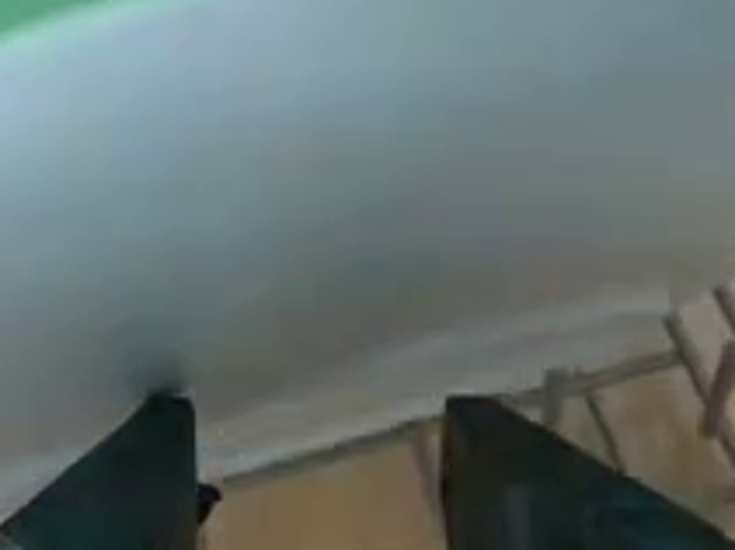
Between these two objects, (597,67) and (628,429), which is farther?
(628,429)

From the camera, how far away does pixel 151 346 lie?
10.0 centimetres

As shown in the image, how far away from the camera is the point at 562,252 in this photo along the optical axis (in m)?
0.106

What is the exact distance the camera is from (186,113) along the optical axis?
82mm

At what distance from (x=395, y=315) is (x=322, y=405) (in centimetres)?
2.3

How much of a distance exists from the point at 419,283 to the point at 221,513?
205mm

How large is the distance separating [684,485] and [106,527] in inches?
9.06

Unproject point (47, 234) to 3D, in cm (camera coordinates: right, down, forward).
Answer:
(-2.5, -0.3, 8.6)

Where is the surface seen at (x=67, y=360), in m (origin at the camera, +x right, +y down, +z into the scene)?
(-0.027, 0.008, 0.097)

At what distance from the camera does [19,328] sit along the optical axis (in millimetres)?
92

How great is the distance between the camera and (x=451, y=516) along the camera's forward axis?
0.346 ft

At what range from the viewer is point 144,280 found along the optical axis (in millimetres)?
92

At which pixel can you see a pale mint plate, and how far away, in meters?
(224, 186), 0.087 meters

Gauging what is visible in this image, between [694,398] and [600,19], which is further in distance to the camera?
[694,398]

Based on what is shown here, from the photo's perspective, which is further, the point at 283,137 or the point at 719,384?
the point at 719,384

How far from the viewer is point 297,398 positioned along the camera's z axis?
120 millimetres

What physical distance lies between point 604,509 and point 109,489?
35mm

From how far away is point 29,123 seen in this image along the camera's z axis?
0.079 meters
